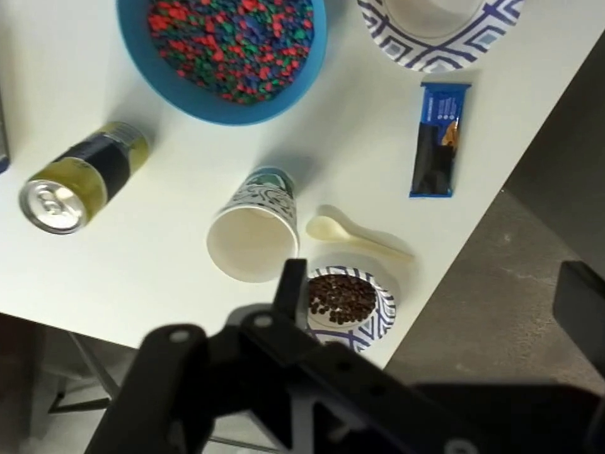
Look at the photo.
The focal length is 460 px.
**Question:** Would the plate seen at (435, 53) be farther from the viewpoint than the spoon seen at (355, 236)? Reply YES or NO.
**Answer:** NO

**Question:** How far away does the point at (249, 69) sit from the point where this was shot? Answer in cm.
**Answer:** 43.9

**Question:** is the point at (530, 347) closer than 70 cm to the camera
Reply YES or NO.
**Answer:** NO

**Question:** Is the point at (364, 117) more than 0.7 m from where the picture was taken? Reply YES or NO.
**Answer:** NO

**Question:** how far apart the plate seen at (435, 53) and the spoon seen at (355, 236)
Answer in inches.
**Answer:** 9.1

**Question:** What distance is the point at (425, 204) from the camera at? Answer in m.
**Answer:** 0.538

